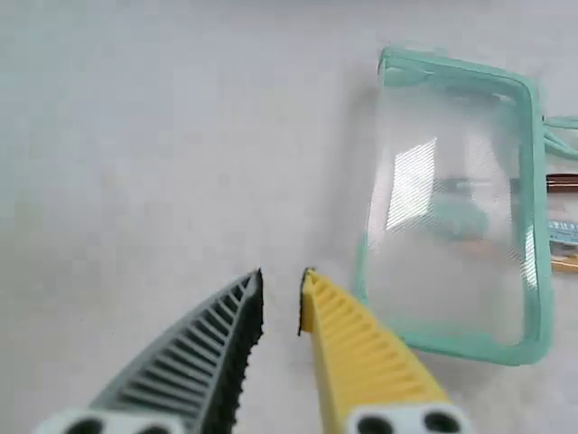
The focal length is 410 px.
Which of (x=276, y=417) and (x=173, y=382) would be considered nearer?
(x=173, y=382)

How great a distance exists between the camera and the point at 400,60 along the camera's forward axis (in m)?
0.328

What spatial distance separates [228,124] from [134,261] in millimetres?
130

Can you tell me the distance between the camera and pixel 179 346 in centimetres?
9.6

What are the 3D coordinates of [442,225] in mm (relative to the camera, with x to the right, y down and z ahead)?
(110, 9, 292)

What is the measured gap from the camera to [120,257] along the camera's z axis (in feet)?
0.992

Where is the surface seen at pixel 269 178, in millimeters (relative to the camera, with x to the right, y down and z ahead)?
(-14, -26, 315)

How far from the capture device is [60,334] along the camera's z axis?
0.939ft

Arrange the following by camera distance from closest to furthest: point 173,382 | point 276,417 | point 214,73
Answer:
point 173,382, point 276,417, point 214,73

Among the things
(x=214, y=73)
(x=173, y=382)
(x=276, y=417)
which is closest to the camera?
(x=173, y=382)

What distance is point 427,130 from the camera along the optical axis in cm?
31.9

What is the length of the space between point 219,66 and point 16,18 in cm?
21.4

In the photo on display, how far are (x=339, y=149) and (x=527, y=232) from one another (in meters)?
0.144

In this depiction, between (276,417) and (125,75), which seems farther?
(125,75)

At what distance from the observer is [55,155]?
335 mm

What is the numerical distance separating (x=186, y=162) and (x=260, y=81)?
9.3cm

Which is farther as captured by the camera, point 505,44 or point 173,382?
point 505,44

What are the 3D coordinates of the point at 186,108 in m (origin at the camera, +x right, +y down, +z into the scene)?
(-0.085, -0.087, 0.342)

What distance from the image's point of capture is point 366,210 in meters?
0.301

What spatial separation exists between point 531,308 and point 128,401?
0.261 m

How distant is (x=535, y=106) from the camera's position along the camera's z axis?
1.005ft

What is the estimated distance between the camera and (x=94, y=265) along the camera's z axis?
301 millimetres

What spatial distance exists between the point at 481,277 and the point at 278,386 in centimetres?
15.5
